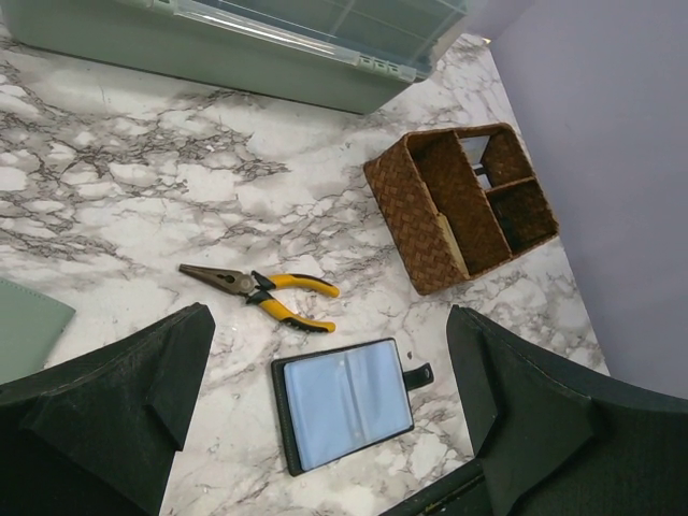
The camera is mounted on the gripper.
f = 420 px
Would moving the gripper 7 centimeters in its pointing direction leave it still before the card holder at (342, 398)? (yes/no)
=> Yes
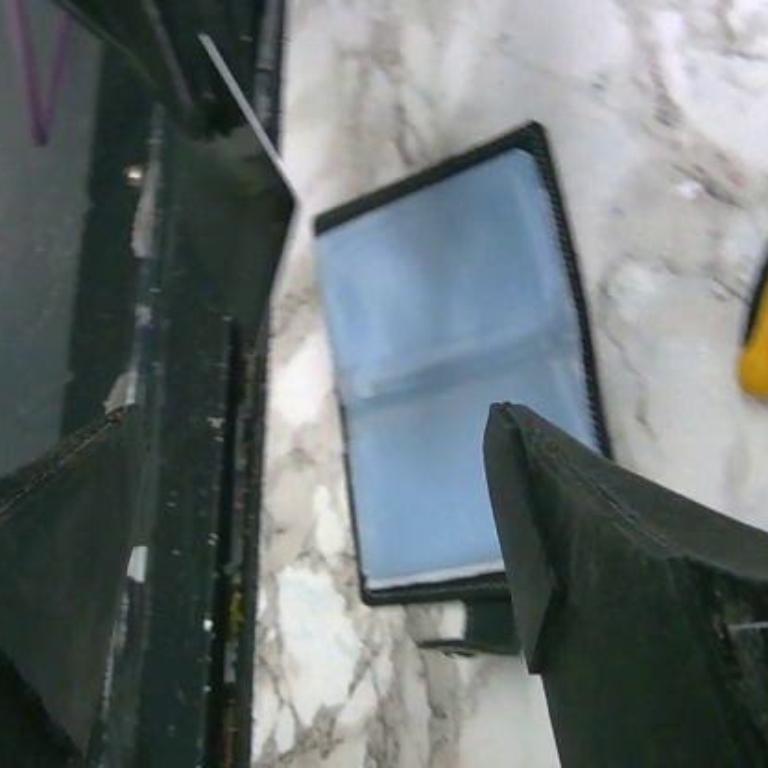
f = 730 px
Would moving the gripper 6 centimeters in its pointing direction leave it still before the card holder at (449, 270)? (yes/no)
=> Yes
